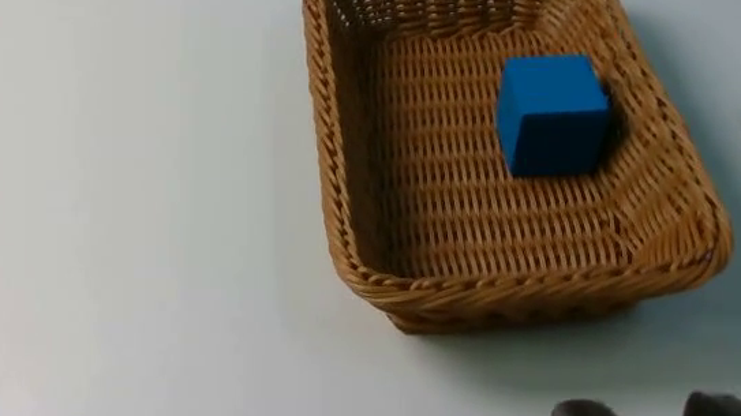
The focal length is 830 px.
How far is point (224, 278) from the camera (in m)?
0.49
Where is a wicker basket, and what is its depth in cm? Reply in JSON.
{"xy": [351, 188], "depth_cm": 45.8}
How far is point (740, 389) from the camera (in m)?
0.43
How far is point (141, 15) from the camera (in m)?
0.65
